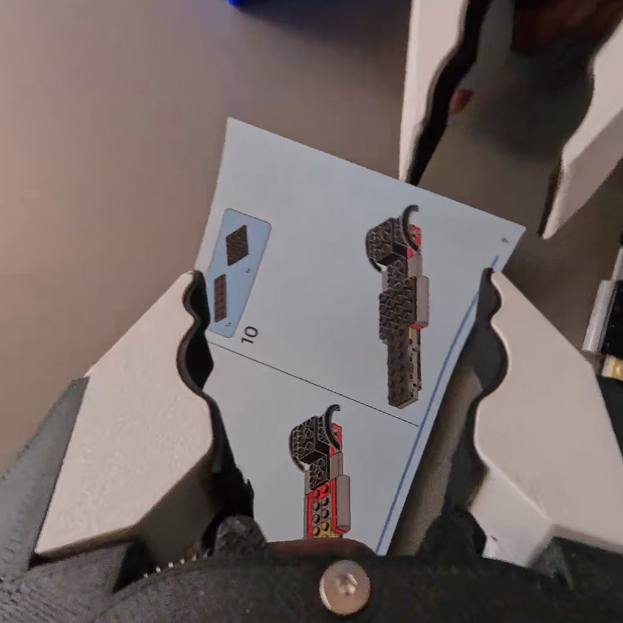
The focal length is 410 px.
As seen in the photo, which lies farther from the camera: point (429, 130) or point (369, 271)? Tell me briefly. Point (369, 271) is farther.
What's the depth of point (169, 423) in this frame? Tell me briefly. Estimated at 7.9 centimetres.
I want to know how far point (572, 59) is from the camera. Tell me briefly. 18.8 centimetres.
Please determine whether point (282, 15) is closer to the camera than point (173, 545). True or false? false
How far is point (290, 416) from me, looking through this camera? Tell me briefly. I'd say 18.3 centimetres.
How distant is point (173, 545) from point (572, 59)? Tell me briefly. roughly 25.0 centimetres
